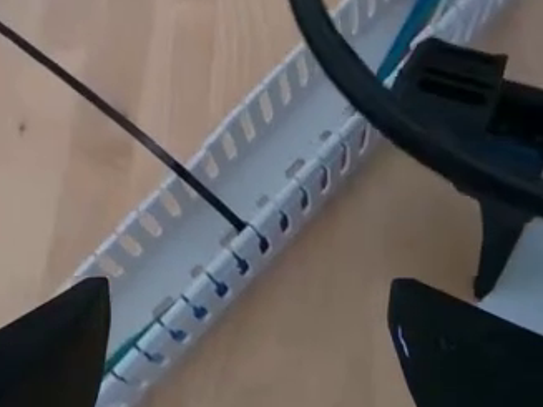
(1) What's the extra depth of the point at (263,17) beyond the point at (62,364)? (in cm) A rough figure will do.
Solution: 26 cm
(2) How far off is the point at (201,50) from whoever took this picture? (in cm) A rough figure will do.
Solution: 34 cm
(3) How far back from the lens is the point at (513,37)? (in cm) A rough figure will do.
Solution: 31 cm
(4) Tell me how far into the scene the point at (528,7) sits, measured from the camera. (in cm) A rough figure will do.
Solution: 32 cm
